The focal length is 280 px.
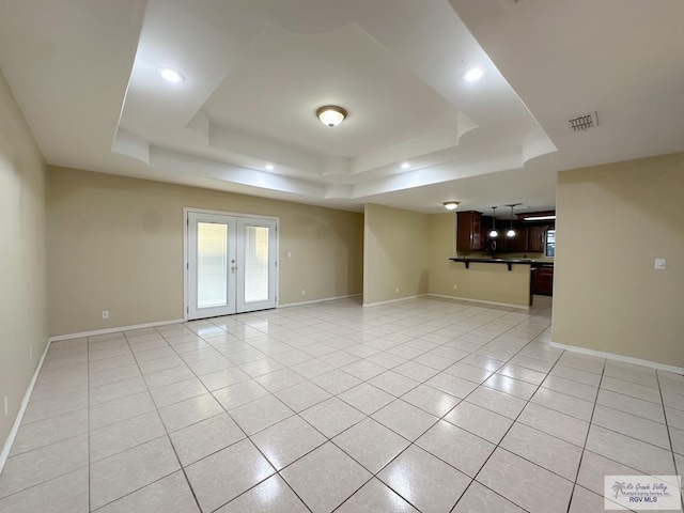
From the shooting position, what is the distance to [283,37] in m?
1.99

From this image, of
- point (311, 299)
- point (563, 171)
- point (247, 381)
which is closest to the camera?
point (247, 381)

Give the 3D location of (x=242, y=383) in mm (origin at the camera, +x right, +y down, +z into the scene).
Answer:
(-992, 1258, 2775)

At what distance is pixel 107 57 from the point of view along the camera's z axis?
5.41 feet

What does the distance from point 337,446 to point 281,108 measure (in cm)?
314

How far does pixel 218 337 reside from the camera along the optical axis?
4219 mm

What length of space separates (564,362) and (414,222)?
5012 mm

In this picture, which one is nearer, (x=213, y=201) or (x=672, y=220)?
(x=672, y=220)

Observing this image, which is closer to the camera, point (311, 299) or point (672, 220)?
point (672, 220)

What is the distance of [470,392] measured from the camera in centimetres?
262

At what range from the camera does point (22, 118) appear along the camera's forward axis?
7.84 ft

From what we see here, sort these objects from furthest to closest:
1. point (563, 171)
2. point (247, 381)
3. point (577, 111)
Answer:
point (563, 171) > point (247, 381) > point (577, 111)

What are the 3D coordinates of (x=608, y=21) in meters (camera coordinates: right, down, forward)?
(1.31, -1.15, 1.37)

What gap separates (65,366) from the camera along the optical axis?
10.2ft

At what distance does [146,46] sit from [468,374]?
12.8 ft

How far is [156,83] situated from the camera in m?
2.26

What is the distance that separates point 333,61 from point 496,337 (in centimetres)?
429

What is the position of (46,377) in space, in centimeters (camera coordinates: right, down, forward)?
(-298, 122, 282)

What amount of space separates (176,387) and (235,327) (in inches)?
81.8

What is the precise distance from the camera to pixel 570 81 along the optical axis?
1.85m

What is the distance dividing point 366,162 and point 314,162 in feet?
2.79

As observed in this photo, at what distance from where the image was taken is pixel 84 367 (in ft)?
10.2

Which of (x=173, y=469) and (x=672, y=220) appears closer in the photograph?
(x=173, y=469)
